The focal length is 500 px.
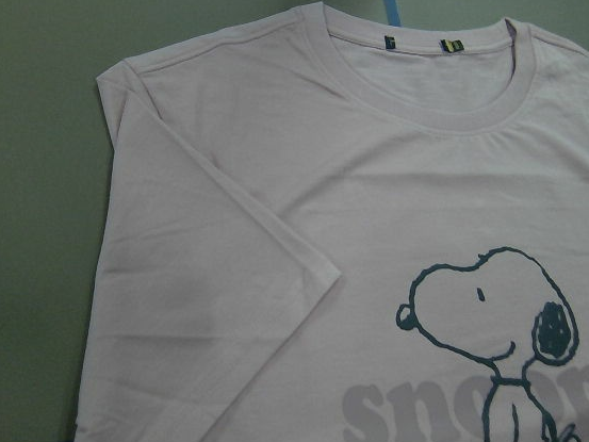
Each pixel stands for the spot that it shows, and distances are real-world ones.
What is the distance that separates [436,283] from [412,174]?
77 mm

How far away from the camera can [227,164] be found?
0.315 metres

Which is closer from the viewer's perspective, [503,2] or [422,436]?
[422,436]

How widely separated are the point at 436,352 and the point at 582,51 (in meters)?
0.297

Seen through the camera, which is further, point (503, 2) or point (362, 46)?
point (503, 2)

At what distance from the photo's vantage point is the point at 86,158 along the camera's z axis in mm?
298

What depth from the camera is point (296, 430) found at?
0.268 m

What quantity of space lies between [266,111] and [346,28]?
101 millimetres

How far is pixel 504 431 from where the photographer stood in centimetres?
29.3

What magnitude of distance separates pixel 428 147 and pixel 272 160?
0.375 ft

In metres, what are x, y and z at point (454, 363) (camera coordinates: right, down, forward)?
(0.096, 0.086, 0.301)

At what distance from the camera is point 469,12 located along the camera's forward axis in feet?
1.338

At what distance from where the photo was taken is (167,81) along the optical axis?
326 mm

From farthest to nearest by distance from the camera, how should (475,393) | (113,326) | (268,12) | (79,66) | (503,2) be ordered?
(503,2) > (268,12) > (79,66) > (475,393) > (113,326)

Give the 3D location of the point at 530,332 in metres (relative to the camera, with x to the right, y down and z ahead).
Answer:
(0.150, 0.071, 0.319)

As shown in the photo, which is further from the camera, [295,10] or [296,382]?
[295,10]

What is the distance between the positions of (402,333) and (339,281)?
1.91 inches

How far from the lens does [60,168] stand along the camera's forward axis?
11.48 inches

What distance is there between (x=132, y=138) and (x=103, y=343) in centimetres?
12.4

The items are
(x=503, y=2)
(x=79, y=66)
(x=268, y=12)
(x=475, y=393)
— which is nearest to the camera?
(x=475, y=393)

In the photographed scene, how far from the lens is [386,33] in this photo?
14.97 inches

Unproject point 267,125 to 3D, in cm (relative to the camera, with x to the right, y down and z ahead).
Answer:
(-1.8, -6.4, 33.1)

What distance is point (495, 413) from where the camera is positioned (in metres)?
0.296
